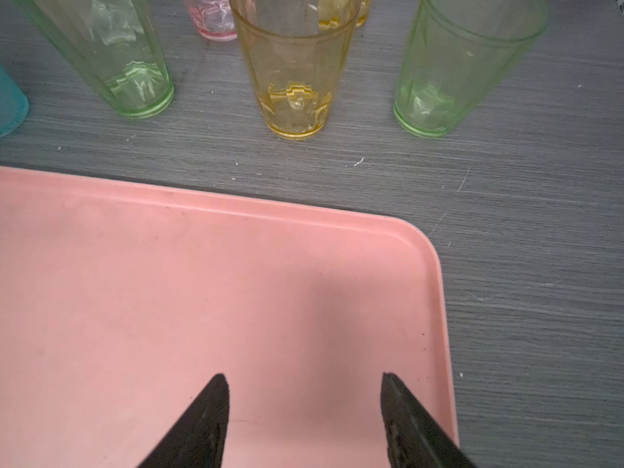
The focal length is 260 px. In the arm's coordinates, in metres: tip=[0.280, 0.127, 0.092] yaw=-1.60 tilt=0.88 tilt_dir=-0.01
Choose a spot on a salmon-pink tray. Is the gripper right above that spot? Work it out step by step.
Salmon-pink tray: pixel (121, 289)
Where the gripper would land: (307, 372)
Gap right in the image ≈ -0.128 m
Gap up in the image ≈ 0.048 m
Image right, in the arm's axes = (cos(yaw), sin(yaw)) = (cos(-1.60), sin(-1.60)) = (-0.029, -1.000)
Image up, in the arm's axes = (-sin(yaw), cos(yaw)) = (1.000, -0.029)
Move = gap right × image right + gap up × image up = -0.128 × (-0.029, -1.000) + 0.048 × (1.000, -0.029) = (0.052, 0.127) m
Target = tip + move = (0.280, 0.127) + (0.052, 0.127) = (0.332, 0.254) m
Length of the move = √(0.052² + 0.127²) = 0.137 m
Lined up (within 0.02 m)? 0.137 ≥ 0.02, so no
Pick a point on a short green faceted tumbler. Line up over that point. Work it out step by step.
Short green faceted tumbler: pixel (469, 38)
Where the gripper would land: (307, 372)
Gap right in the image ≈ 0.099 m
Gap up in the image ≈ 0.174 m
Image right, in the arm's axes = (cos(yaw), sin(yaw)) = (cos(-1.60), sin(-1.60)) = (-0.029, -1.000)
Image up, in the arm's axes = (-sin(yaw), cos(yaw)) = (1.000, -0.029)
Move = gap right × image right + gap up × image up = 0.099 × (-0.029, -1.000) + 0.174 × (1.000, -0.029) = (0.171, -0.104) m
Target = tip + move = (0.280, 0.127) + (0.171, -0.104) = (0.451, 0.023) m
Length of the move = √(0.171² + (-0.104)²) = 0.200 m
Already lined up (within 0.02 m)? 0.200 ≥ 0.02, so no
